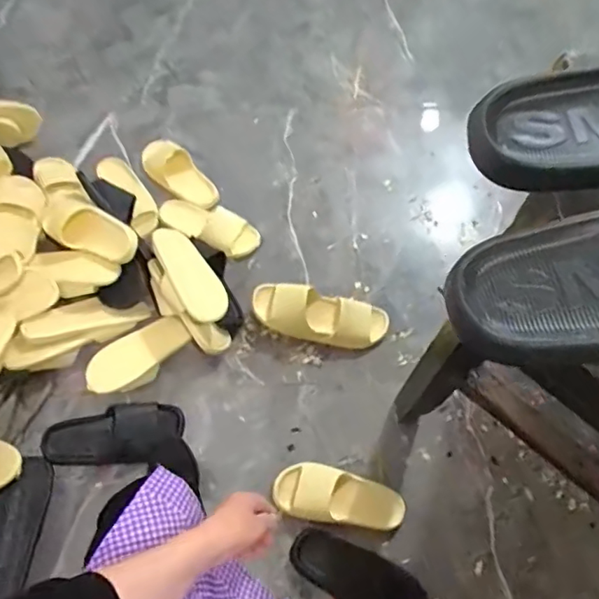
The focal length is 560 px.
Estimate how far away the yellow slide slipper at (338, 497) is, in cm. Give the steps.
Opposite edges: (273, 482), (405, 514)
Real span across the view ≈ 26.3 cm
Span in pixels = √((405 − 273)² + (514 − 482)²) = 136 px
Distance from the camera = focal length × real span ÷ span in pixels = 560 × 26.3 ÷ 136 = 108.3 cm
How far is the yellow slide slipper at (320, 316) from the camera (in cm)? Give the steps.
Opposite edges: (251, 299), (387, 332)
Real span across the view ≈ 30.8 cm
Span in pixels = √((387 − 251)² + (332 − 299)²) = 140 px
Distance from the camera = focal length × real span ÷ span in pixels = 560 × 30.8 ÷ 140 = 123.2 cm
